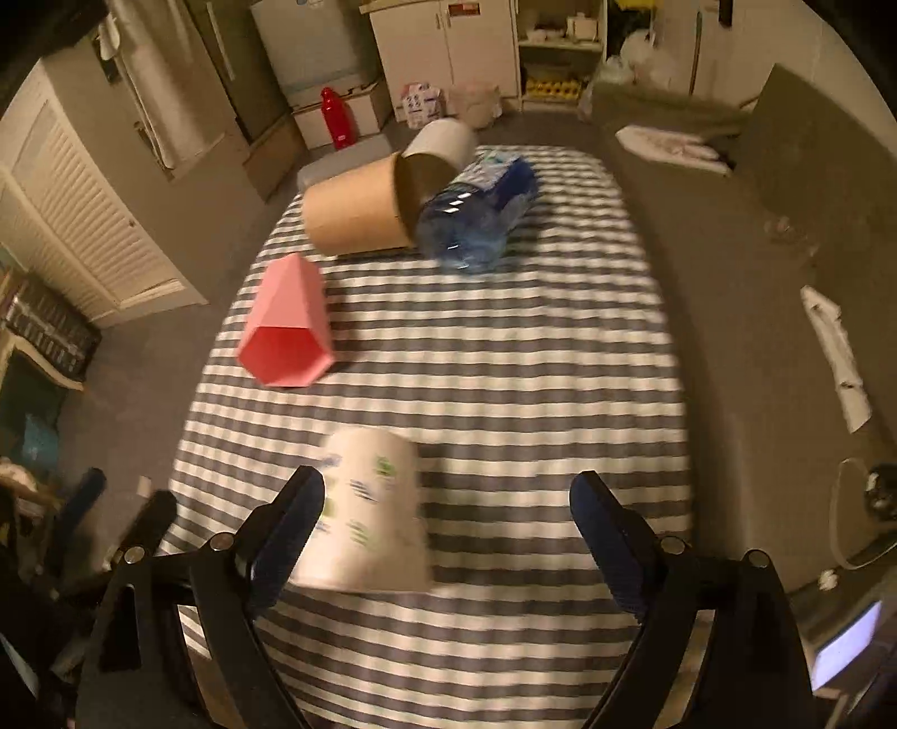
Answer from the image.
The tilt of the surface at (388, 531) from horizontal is 47°.
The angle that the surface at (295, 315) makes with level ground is 32°.
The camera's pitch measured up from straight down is 31°.
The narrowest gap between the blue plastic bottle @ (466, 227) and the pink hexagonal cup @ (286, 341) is 8.0 cm.
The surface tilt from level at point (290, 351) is 89°.
